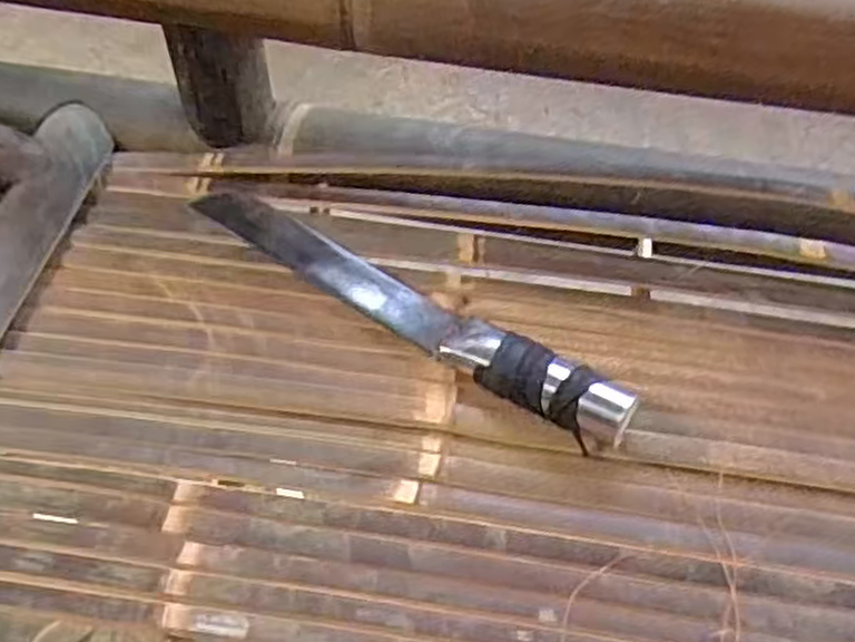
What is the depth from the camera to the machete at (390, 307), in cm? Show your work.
Edges: (220, 192), (621, 442)
Real size across the line of sight ≈ 28.6 cm
Apparent size = √((621 − 220)² + (442 − 192)²) = 473 px
Focal length ≈ 820 px
Distance = focal length × real size ÷ apparent size = 820 × 28.6 ÷ 473 = 49.6 cm
